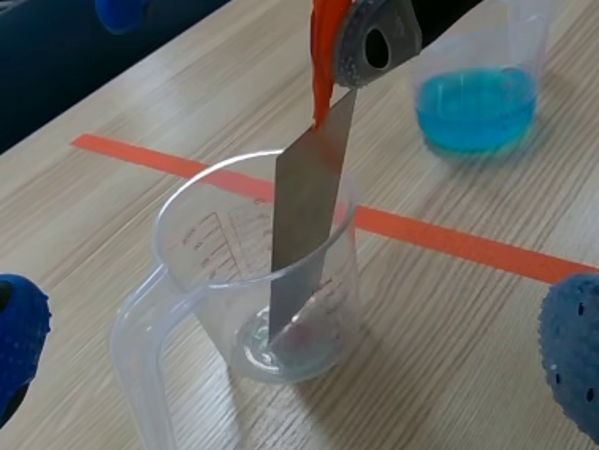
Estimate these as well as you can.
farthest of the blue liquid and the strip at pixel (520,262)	the blue liquid
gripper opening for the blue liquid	7.3 cm
